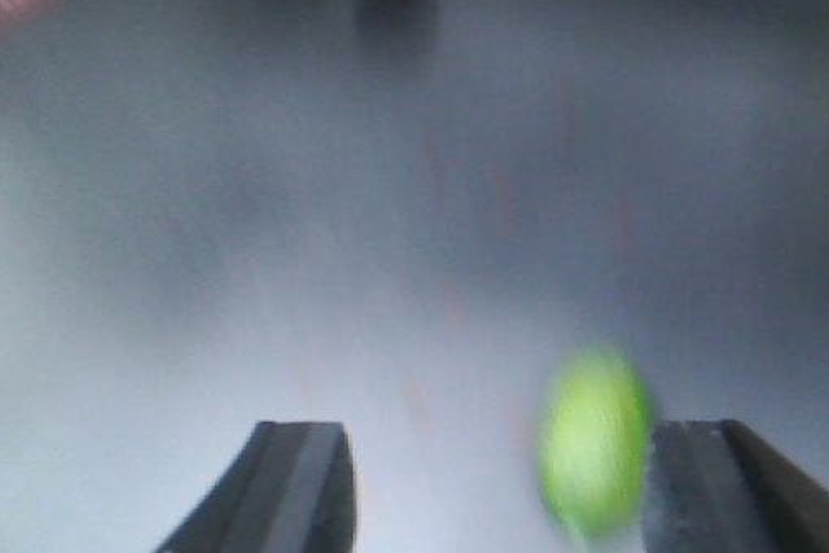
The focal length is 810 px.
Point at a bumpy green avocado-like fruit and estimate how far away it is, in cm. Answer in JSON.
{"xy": [596, 425], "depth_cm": 34.0}
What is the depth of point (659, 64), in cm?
47.5
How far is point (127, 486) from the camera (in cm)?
39.8
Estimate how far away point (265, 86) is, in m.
0.501
